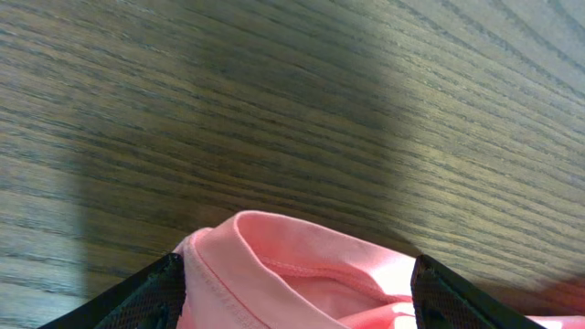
Question: Say the move that gets the fingers lined up with the pink fabric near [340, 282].
Answer: Right 2 centimetres, down 2 centimetres.

Question: Compute the depth of the pink fabric in camera coordinates.
Answer: ~12 centimetres.

